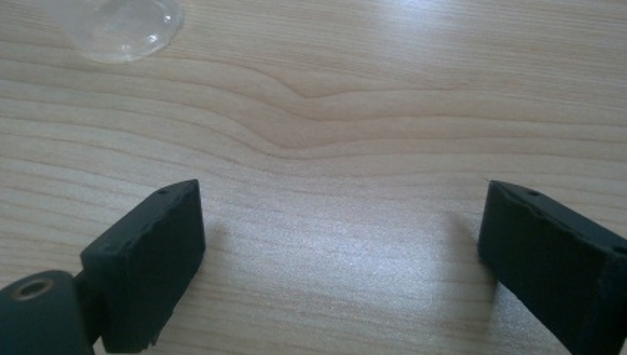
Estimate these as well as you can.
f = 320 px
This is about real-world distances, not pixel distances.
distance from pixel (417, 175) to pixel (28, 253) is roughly 5 in
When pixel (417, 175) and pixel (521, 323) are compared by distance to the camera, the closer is pixel (521, 323).
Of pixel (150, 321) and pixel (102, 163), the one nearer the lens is pixel (150, 321).
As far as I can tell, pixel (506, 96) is 5 in from the camera.
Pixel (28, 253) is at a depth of 4 in.
